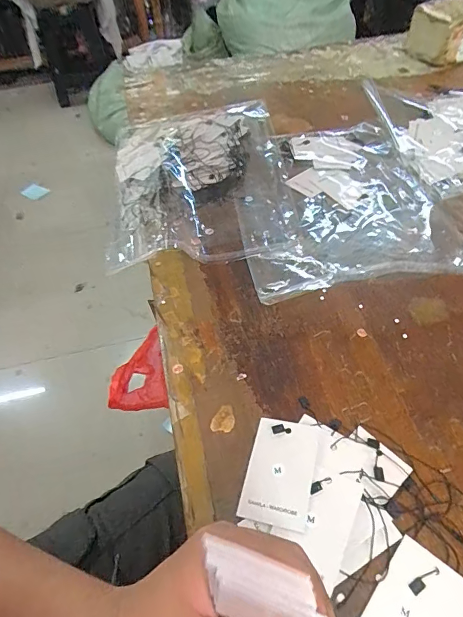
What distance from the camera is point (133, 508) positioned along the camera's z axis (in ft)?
1.450

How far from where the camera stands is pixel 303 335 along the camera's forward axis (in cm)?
40.4

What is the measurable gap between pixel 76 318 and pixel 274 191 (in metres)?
1.077

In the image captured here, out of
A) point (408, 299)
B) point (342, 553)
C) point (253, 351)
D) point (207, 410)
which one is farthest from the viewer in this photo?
point (408, 299)

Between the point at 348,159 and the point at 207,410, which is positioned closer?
the point at 207,410

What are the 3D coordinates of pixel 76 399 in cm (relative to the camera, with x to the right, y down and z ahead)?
(-47.3, 27.8, 124.6)

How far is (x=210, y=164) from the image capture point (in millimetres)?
563

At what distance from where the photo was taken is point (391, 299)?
43.4cm

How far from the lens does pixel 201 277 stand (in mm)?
459

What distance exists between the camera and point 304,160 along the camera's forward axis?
585 mm

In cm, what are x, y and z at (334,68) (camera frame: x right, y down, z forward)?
(19.8, -46.0, 77.9)

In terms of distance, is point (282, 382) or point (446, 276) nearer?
point (282, 382)

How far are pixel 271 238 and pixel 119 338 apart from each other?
0.975 metres

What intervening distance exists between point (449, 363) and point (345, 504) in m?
0.171

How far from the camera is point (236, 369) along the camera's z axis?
38.3 cm

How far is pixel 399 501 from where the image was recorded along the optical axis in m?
0.303

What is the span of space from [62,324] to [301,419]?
4.240ft

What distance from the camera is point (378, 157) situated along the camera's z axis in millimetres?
581

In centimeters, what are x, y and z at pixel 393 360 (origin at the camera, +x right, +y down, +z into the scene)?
(15.3, 4.9, 38.3)

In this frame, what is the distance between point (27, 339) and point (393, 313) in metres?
1.392

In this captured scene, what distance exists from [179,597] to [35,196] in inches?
72.15

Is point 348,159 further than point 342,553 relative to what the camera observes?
Yes

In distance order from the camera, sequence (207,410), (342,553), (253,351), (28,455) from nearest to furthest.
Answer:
(342,553), (207,410), (253,351), (28,455)
